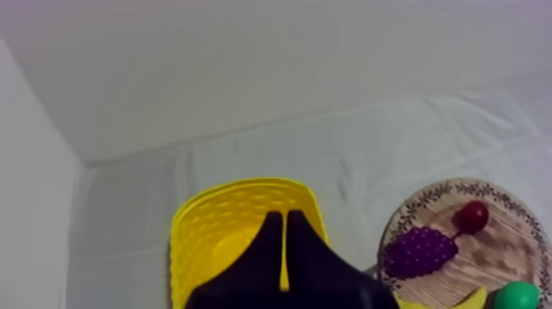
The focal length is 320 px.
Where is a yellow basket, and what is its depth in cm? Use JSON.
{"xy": [217, 221], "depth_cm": 46.9}
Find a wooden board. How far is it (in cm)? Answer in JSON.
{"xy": [503, 256], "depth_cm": 40.9}
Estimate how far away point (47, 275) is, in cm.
41.9
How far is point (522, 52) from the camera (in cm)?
63.4
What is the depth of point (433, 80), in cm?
65.7
